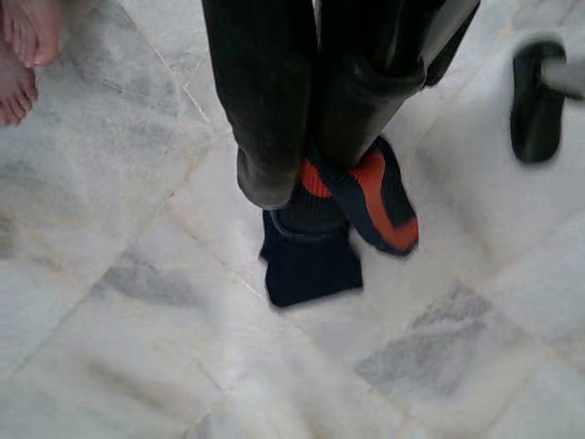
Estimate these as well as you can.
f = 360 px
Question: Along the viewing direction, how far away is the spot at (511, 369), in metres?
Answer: In this image, the depth of the spot at (511, 369) is roughly 0.598 metres.

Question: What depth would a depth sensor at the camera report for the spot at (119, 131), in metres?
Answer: In camera coordinates, the spot at (119, 131) has a depth of 0.614 metres.

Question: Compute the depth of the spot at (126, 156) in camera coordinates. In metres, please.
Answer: The z-distance from the camera to the spot at (126, 156) is 0.617 metres.

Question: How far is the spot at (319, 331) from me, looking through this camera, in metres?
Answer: The spot at (319, 331) appears at a camera distance of 0.620 metres.

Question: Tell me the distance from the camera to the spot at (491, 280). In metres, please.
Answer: The spot at (491, 280) lies at roughly 0.592 metres from the camera.

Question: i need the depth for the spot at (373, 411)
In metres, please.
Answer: Measured from the camera, the spot at (373, 411) is 0.626 metres away.

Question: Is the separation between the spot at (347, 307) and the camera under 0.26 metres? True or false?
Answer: False

